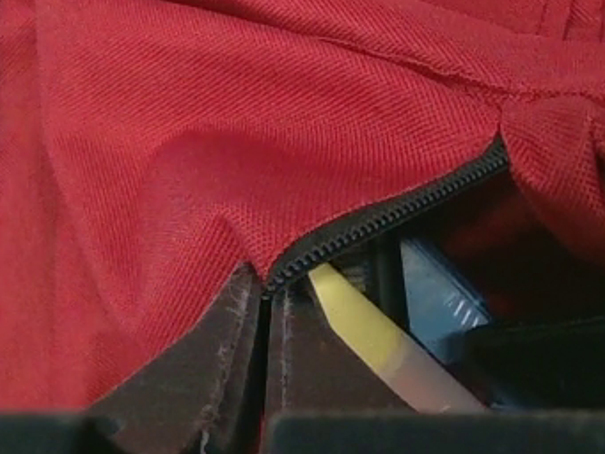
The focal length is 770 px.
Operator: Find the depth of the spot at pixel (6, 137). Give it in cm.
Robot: Its depth is about 25.0 centimetres.
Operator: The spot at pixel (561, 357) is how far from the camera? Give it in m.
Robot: Looks like 0.173 metres.
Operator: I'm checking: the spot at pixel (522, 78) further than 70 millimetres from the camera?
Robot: Yes
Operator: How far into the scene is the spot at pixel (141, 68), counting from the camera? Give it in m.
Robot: The depth is 0.200 metres.
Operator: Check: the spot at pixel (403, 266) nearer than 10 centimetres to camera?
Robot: No
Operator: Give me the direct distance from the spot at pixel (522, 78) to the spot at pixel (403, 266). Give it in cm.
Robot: Estimated: 7.7 centimetres.
